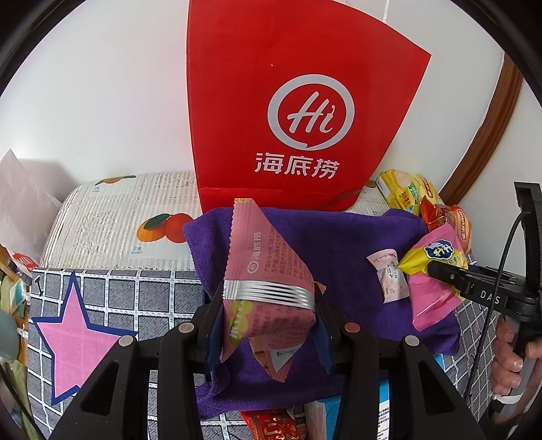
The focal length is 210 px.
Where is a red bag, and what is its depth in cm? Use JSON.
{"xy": [301, 92], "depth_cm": 14.6}
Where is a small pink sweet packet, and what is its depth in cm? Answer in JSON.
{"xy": [268, 295], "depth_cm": 8.4}
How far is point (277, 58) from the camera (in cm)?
11.9
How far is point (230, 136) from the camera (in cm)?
18.2
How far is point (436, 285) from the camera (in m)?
0.17
